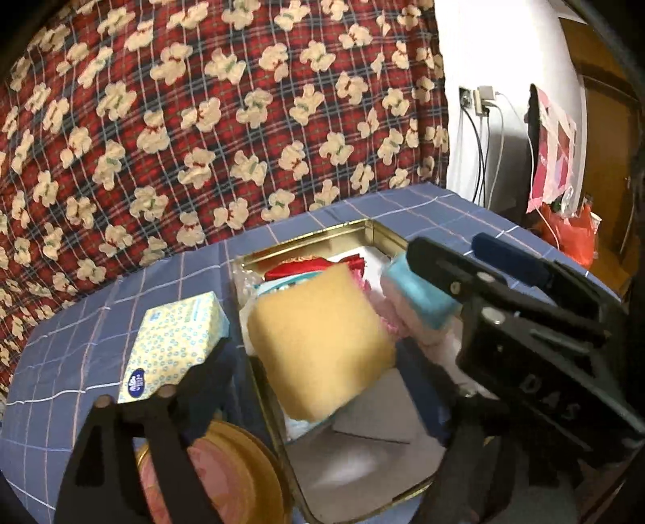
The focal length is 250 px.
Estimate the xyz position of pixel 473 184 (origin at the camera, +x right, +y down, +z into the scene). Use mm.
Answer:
(538, -313, 673)

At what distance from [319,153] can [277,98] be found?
0.476 feet

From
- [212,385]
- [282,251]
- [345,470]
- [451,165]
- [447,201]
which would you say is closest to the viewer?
[212,385]

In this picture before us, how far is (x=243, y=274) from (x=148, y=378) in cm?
13.1

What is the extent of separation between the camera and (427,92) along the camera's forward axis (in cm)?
42.5

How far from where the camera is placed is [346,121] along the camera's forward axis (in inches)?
17.19

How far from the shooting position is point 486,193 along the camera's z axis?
24.13 inches

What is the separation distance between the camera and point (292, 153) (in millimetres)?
440

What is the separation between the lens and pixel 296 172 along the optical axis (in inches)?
18.29

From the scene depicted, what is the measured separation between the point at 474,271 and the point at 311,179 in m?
0.45

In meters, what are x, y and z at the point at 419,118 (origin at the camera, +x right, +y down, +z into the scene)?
(0.262, -0.395, 0.488)

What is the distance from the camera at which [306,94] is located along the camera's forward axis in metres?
0.38

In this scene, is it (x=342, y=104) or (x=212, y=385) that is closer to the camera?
(x=212, y=385)

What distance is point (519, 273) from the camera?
114mm

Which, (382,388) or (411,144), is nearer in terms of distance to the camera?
(382,388)

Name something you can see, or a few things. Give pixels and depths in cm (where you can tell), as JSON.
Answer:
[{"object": "round gold lid", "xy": [238, 468], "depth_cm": 10.4}, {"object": "yellow sponge", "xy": [319, 343]}, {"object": "open gold tin", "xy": [387, 238], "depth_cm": 30.6}, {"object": "patterned tissue box", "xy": [177, 343], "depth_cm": 18.4}]

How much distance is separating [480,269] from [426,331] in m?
0.09

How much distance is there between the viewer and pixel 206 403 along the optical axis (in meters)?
0.08
